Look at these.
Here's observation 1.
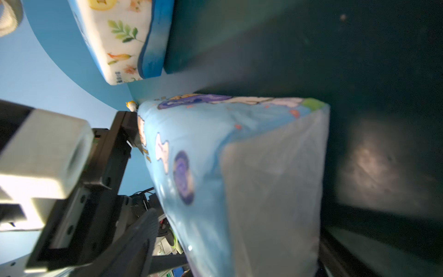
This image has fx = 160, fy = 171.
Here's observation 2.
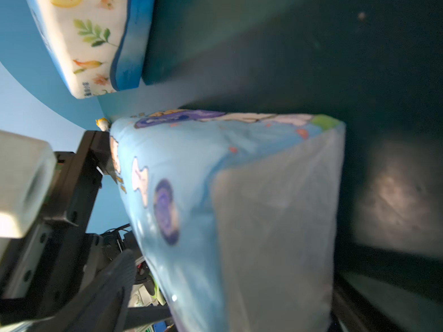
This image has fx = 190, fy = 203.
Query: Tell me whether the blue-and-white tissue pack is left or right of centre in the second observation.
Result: Left
